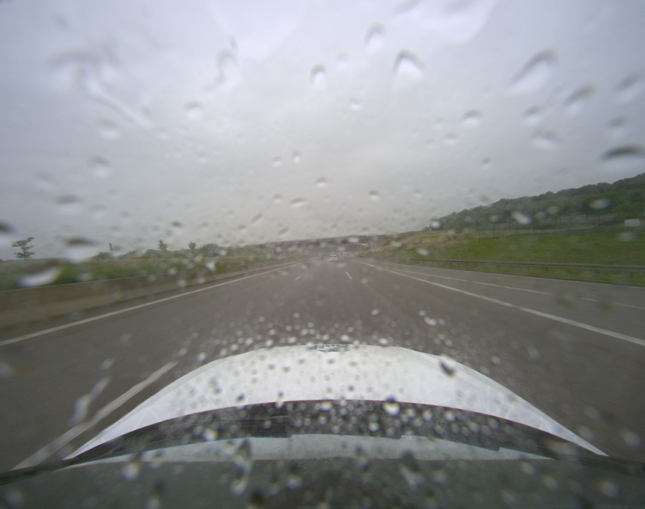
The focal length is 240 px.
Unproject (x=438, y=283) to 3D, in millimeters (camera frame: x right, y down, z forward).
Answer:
(5540, 1490, 12004)

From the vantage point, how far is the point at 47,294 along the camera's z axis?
6.19 meters

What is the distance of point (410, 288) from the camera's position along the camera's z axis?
35.0ft

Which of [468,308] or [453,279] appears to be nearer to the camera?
[468,308]

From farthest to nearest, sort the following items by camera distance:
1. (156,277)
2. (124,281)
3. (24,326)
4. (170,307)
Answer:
(156,277) > (124,281) > (170,307) > (24,326)

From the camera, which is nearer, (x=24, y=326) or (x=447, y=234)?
(x=24, y=326)

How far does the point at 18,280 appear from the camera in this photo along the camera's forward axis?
602 centimetres

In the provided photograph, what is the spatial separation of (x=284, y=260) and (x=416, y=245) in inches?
1125

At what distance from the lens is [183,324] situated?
5.41m

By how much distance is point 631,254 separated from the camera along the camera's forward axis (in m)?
14.3

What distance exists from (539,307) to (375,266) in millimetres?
21961

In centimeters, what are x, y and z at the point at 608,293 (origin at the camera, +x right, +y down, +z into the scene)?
(974, 138, 836)

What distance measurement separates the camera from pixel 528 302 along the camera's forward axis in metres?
7.26

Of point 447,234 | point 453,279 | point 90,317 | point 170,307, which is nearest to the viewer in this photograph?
point 90,317

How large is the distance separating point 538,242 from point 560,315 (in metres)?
20.8

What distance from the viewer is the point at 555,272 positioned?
15991mm

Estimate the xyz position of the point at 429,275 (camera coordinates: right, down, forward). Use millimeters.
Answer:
(6976, 1533, 16400)

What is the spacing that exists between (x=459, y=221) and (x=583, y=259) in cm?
4108

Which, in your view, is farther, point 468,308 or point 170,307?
point 170,307

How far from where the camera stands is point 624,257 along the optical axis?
14402 mm

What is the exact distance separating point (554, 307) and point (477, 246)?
25.8 meters

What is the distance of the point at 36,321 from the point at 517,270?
81.9 ft

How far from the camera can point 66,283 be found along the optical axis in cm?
686
